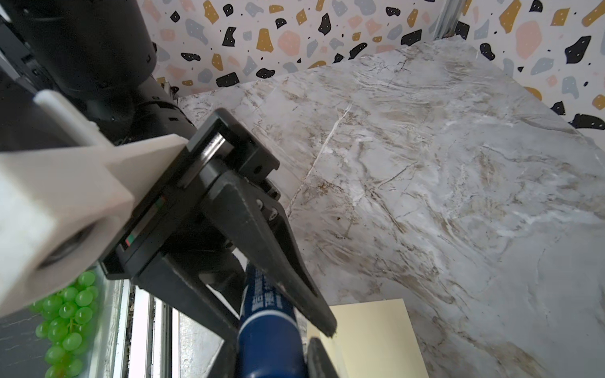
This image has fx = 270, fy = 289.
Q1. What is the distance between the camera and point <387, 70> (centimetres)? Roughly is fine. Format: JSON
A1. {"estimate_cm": 65}

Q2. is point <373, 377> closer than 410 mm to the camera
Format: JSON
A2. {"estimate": true}

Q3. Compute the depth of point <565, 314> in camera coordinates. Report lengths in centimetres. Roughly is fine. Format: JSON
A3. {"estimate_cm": 35}

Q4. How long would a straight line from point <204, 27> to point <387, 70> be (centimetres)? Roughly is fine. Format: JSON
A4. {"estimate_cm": 42}

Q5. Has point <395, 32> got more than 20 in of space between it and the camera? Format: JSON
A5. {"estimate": true}

